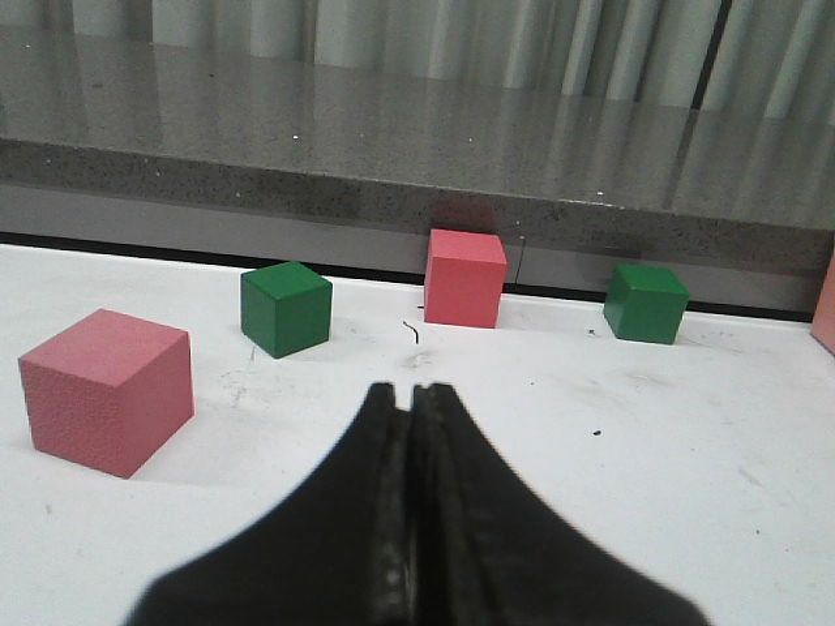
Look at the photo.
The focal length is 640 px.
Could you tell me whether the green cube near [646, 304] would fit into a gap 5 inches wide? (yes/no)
Yes
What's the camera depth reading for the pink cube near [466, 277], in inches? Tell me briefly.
Roughly 20.0 inches from the viewpoint.
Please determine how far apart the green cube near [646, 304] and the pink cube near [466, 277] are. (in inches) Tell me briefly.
Somewhere around 5.9 inches.
